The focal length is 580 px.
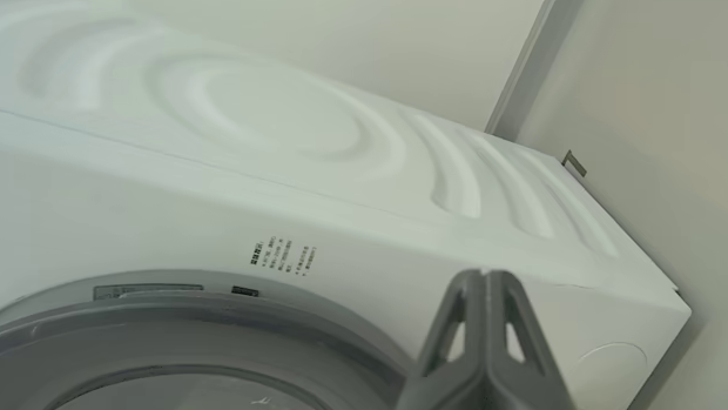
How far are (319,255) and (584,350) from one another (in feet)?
0.83

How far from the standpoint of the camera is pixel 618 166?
0.72 m

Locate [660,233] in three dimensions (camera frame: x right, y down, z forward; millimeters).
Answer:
(325, 28, 599)

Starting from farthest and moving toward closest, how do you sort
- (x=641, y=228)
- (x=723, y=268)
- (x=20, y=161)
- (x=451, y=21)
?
(x=451, y=21)
(x=641, y=228)
(x=723, y=268)
(x=20, y=161)

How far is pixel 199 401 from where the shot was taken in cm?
49.4

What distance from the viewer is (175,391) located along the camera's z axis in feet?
1.59

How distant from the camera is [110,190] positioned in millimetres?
411

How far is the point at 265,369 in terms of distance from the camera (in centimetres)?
45.0

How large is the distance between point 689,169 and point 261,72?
524 millimetres

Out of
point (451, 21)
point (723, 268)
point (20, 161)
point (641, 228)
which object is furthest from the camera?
point (451, 21)

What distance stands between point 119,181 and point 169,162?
0.04 meters

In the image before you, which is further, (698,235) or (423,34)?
(423,34)

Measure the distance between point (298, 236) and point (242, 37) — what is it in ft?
1.96

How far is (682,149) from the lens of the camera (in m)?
0.61

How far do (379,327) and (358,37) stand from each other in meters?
0.61

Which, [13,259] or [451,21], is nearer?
[13,259]

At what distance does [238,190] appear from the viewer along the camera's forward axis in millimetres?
436

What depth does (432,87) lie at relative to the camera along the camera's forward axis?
3.246 feet

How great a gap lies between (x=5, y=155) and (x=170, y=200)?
0.10 meters

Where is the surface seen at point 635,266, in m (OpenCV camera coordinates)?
(0.272, 0.059, 0.549)

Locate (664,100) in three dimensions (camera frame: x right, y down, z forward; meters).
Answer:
(0.360, -0.129, 0.674)

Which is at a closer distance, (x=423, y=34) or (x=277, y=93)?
(x=277, y=93)

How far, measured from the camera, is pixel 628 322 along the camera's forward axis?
0.48 metres
